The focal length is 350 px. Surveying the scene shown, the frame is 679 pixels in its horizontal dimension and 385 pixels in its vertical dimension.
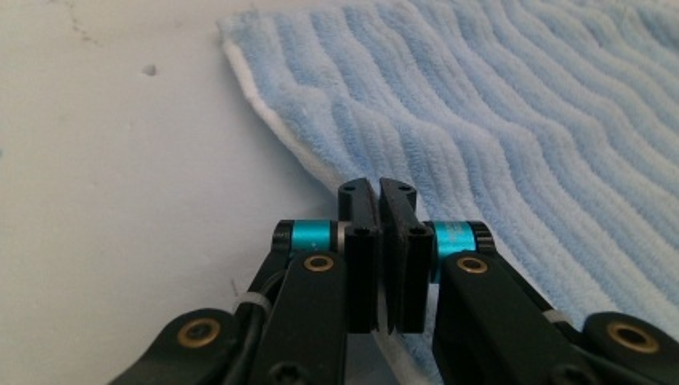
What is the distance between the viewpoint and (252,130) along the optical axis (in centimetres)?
12.1

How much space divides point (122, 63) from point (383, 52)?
0.380 feet

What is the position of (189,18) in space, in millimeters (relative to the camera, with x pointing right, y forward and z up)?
(-72, 165, 83)

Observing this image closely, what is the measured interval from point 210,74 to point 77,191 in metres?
0.07

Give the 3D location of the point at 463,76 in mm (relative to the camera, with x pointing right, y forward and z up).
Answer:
(60, 169, 57)

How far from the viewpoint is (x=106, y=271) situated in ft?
0.32

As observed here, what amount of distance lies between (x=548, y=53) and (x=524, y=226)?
126 millimetres

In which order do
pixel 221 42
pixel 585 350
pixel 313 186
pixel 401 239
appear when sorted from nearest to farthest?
pixel 585 350, pixel 401 239, pixel 313 186, pixel 221 42

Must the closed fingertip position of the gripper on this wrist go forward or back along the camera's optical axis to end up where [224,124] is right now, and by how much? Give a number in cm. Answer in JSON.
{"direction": "forward", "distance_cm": 1.9}

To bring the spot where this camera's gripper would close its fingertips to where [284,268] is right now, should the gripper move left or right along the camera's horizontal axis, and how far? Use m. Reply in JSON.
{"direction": "left", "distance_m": 0.022}

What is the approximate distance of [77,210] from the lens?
107 millimetres

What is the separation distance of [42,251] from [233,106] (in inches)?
2.97

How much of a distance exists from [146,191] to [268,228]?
0.04 m

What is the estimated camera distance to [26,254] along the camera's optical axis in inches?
3.86

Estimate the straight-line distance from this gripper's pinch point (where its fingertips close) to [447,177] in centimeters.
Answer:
3.2

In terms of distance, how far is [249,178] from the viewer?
116 millimetres

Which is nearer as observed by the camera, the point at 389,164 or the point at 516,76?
the point at 389,164

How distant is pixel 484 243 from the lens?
0.261 ft

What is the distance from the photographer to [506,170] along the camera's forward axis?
129 mm

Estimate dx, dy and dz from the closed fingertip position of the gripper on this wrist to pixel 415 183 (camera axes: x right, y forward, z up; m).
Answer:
(0.016, 0.006, 0.011)

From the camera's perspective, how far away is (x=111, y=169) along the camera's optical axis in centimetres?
11.6

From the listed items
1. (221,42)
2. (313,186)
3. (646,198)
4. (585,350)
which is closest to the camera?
(585,350)

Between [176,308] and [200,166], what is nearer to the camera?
[176,308]

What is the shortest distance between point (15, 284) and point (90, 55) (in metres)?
0.10

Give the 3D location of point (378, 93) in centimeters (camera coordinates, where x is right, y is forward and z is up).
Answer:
(1.7, 15.2, 4.3)

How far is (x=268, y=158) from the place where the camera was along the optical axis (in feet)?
0.37
